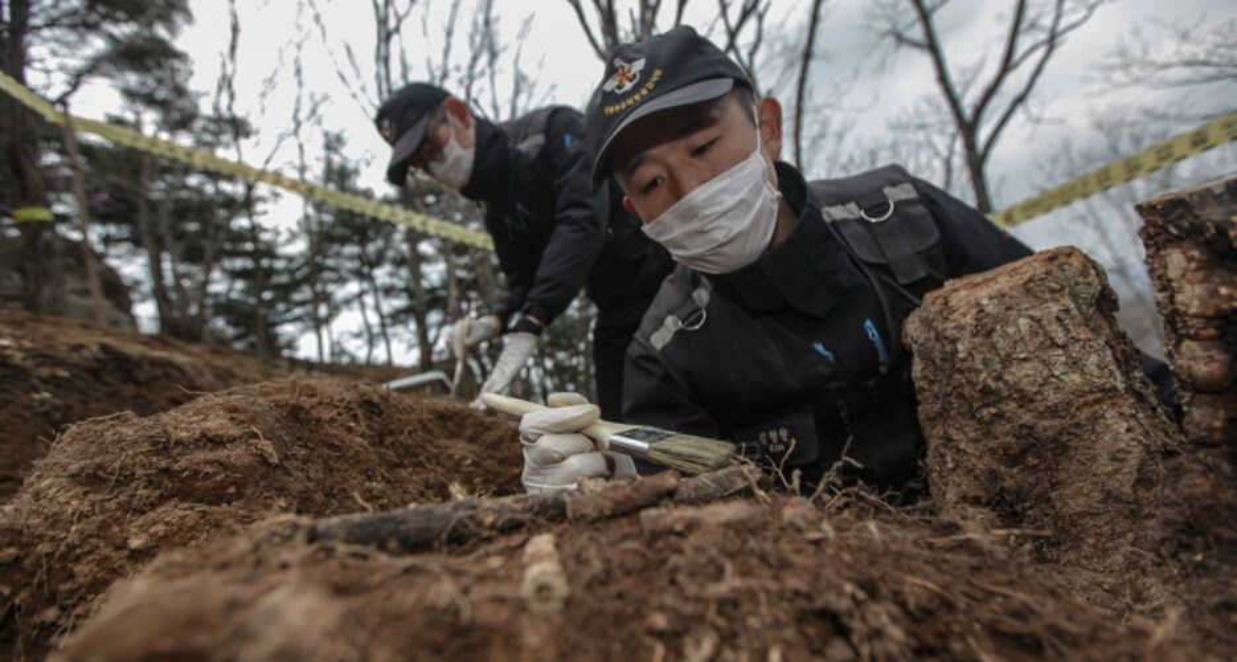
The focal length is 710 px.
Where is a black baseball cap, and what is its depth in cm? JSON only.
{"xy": [654, 85], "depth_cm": 85.0}
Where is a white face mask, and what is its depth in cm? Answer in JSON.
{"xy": [721, 219], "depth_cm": 85.1}
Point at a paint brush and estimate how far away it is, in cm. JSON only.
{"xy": [638, 438], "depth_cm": 72.1}
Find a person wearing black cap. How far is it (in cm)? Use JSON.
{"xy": [764, 277], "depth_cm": 87.4}
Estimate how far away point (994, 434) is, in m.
0.631
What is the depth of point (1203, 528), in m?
0.481
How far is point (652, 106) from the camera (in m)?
0.824
